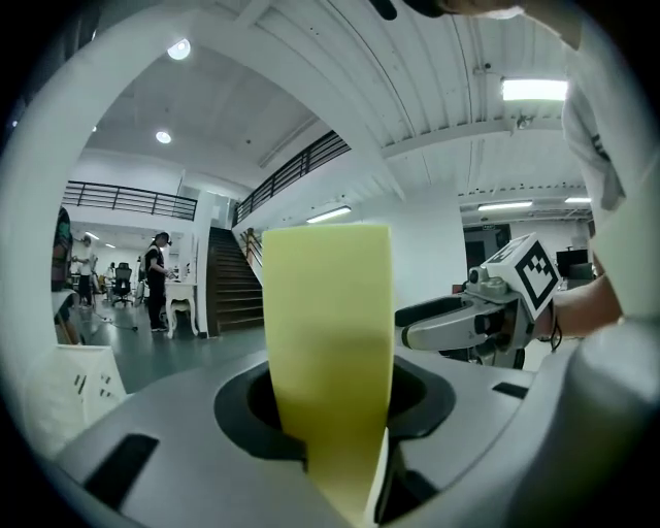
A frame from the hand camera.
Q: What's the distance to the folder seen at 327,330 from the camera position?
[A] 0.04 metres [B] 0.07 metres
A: B
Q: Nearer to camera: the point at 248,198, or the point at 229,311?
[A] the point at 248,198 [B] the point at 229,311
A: B
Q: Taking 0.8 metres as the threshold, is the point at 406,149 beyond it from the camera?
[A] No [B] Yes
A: B
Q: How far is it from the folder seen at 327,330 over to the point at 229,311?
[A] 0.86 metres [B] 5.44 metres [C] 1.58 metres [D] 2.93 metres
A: D
